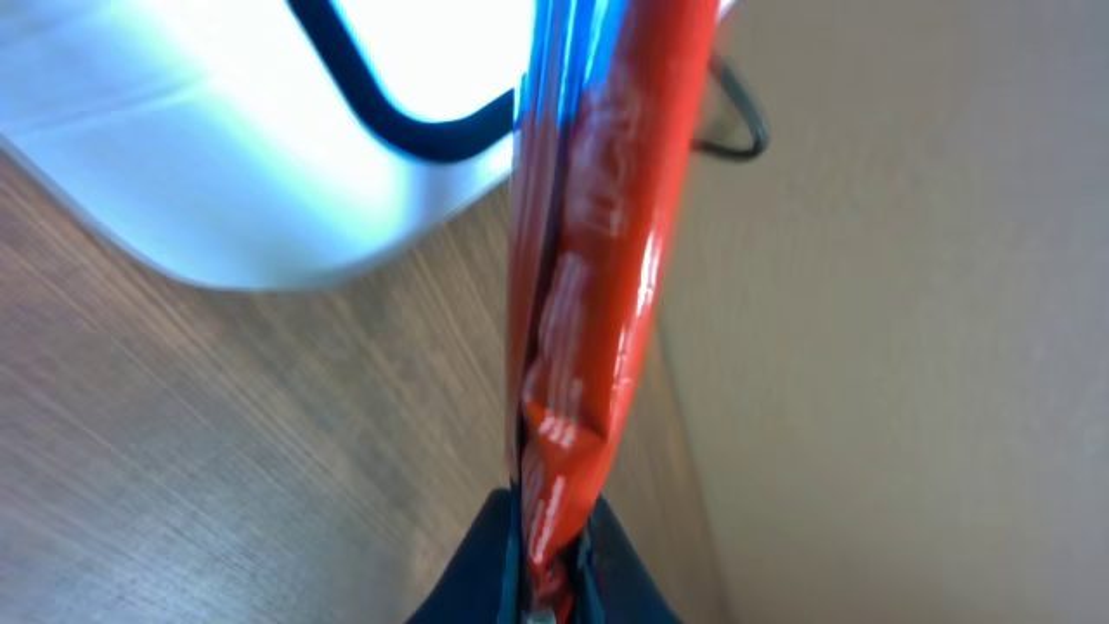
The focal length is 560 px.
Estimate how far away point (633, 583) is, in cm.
6.3
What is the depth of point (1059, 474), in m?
0.24
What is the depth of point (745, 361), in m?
0.30
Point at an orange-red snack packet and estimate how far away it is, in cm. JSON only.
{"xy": [610, 94], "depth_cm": 5.9}
